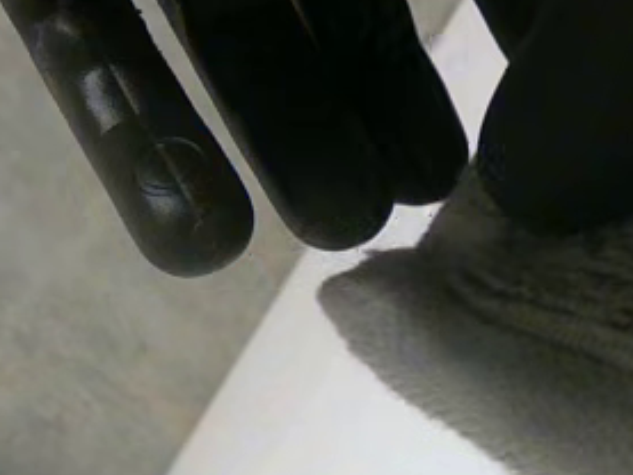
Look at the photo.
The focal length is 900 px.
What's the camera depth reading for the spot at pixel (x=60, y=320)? 581 mm
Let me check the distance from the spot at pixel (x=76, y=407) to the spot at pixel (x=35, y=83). 205 mm
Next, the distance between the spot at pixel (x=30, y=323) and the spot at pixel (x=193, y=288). 99 mm
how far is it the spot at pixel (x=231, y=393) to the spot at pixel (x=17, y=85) 222 mm
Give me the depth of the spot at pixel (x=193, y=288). 589 mm
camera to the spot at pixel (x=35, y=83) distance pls 547 mm
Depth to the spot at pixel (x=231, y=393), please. 568 mm
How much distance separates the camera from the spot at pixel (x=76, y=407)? 595 mm
